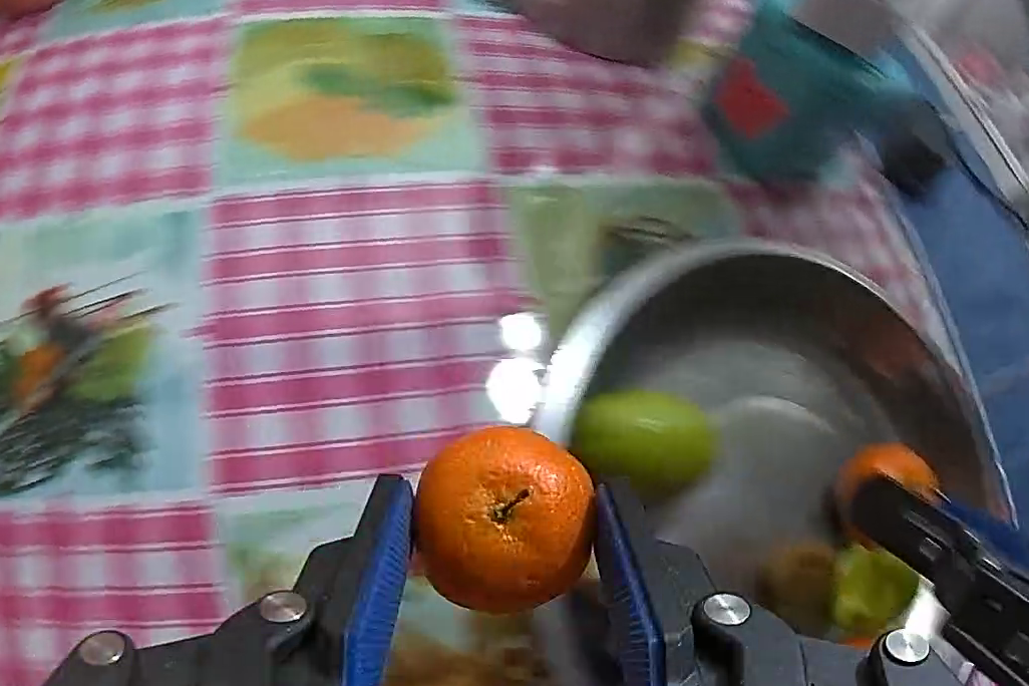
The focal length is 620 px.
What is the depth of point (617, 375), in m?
0.22
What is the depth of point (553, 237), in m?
0.26
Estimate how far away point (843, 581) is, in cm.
20.0
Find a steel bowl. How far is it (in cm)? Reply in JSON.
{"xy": [799, 358], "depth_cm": 26.1}
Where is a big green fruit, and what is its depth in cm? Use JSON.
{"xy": [655, 439], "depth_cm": 19.3}
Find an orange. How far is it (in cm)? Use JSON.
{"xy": [504, 507], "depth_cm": 10.3}
